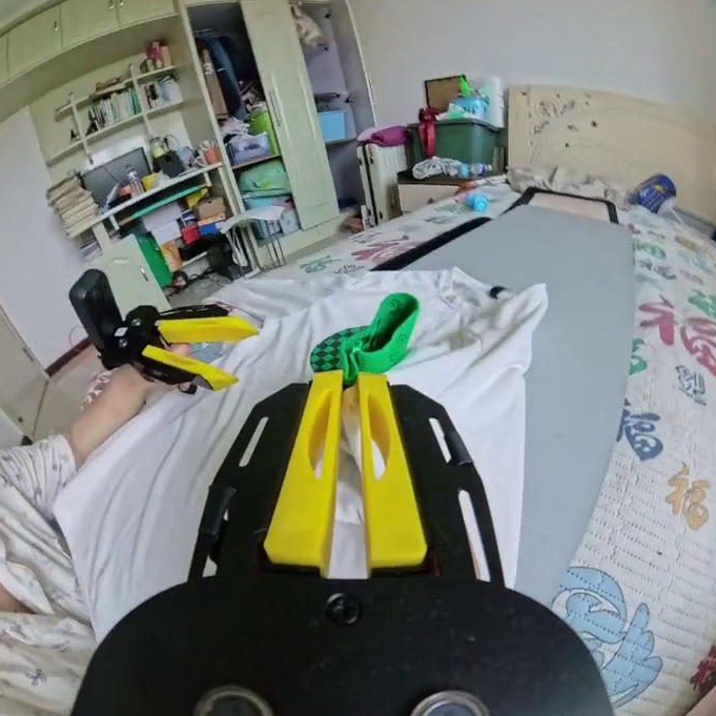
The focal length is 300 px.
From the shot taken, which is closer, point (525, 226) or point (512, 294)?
point (512, 294)

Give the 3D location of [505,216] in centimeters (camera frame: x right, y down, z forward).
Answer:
(56.2, -54.6, 99.3)

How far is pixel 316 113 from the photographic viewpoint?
2246mm

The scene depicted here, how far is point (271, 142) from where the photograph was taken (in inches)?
86.62

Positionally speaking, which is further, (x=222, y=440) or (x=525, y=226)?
(x=525, y=226)

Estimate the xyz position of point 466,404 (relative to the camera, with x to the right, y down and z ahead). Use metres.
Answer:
(0.129, 0.053, 0.337)

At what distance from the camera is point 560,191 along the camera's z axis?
127.6 centimetres

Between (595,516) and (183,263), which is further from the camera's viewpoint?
(183,263)

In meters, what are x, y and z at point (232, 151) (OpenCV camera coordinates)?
(-1.029, -1.757, 2.042)

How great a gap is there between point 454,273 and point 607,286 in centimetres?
35.6

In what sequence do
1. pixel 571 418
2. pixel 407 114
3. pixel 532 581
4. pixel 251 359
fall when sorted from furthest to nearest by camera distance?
pixel 407 114 → pixel 251 359 → pixel 571 418 → pixel 532 581

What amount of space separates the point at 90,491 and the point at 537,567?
580 mm

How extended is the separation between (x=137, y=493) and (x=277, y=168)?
9.216 feet

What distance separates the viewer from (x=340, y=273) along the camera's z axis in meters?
0.731

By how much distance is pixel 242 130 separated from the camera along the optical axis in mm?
2074

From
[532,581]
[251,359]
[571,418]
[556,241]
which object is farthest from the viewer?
[556,241]

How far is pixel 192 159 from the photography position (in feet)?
6.738

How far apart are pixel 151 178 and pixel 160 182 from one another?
3.48 inches

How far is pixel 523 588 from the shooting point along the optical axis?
183 mm

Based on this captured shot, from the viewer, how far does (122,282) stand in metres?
1.904

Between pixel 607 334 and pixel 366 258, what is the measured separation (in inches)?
25.46

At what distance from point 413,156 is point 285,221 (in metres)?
1.317

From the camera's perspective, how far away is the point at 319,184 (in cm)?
261.3
